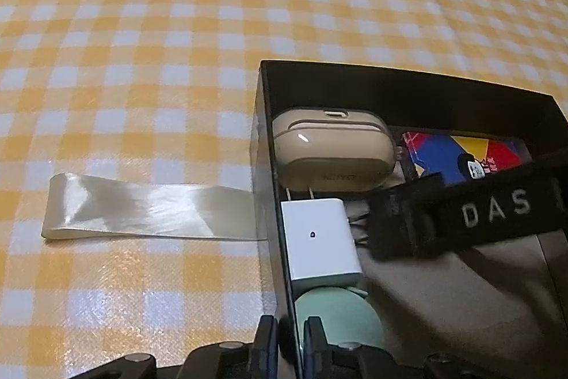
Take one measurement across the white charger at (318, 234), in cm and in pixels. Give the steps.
Real span ≈ 4.5 cm
Opposite edges: (312, 199), (328, 286)
Apparent span = √((328 - 312)² + (286 - 199)²) = 88 px
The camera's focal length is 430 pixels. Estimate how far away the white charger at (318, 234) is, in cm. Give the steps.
Distance from the camera = focal length · real span / apparent span = 430 · 4.5 / 88 = 22.0 cm
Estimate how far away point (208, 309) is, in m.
0.207
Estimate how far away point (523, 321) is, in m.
0.232
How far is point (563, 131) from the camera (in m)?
0.237
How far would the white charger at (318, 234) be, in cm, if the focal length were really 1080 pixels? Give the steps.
Distance from the camera = focal length · real span / apparent span = 1080 · 4.5 / 88 = 55.2 cm
